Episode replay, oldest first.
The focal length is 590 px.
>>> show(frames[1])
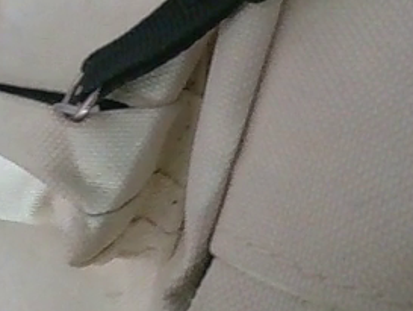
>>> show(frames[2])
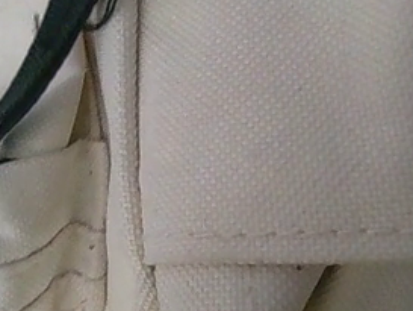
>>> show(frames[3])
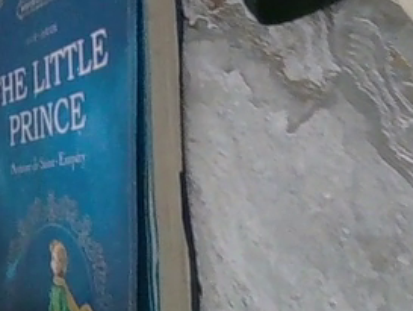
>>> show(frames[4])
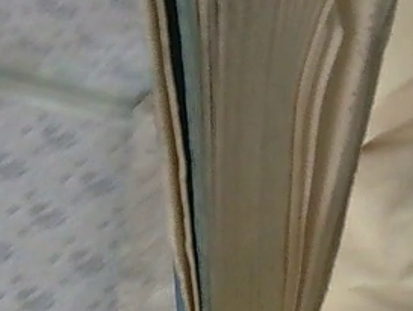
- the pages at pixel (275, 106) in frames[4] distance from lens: 57 millimetres.
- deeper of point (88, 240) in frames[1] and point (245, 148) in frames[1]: Point (88, 240) in frames[1].
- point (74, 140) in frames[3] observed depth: 220 millimetres.
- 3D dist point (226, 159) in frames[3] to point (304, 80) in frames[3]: 37 millimetres.
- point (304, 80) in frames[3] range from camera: 167 millimetres.
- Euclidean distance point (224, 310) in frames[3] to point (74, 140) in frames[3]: 84 millimetres.
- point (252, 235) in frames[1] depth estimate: 89 millimetres.
